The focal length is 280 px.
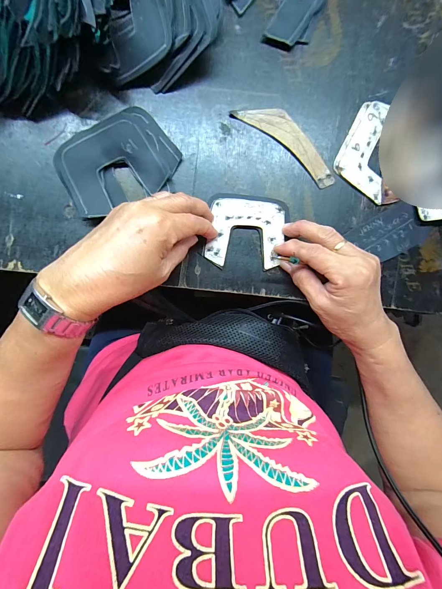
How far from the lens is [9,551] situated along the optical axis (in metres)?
0.14

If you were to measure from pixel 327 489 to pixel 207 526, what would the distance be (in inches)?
3.24

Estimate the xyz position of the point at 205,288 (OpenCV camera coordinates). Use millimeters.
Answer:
(-17, -7, 304)

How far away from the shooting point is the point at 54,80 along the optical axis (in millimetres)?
249

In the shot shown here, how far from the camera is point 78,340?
0.761 ft

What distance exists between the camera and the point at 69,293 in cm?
20.4

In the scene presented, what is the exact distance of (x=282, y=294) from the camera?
310mm

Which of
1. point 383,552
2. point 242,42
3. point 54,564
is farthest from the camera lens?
point 242,42

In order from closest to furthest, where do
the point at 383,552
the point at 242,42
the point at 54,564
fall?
1. the point at 54,564
2. the point at 383,552
3. the point at 242,42

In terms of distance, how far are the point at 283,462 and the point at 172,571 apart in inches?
3.52

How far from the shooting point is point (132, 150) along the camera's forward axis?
272mm

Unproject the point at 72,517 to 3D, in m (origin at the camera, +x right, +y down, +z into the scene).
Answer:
(-0.084, 0.126, 0.155)

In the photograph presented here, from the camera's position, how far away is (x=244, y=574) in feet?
0.48

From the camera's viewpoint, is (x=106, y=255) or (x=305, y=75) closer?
(x=106, y=255)

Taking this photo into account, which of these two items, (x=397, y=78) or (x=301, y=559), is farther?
(x=397, y=78)

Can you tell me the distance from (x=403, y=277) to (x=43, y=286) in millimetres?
365

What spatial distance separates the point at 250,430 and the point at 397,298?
232mm

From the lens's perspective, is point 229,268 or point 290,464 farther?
point 229,268

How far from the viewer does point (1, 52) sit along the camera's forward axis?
0.23m

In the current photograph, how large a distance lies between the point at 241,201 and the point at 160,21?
0.561 ft

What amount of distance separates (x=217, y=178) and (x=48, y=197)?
0.570 ft

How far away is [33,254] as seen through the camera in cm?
28.4

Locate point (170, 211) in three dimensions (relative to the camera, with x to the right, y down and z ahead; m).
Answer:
(-0.043, -0.071, 0.237)
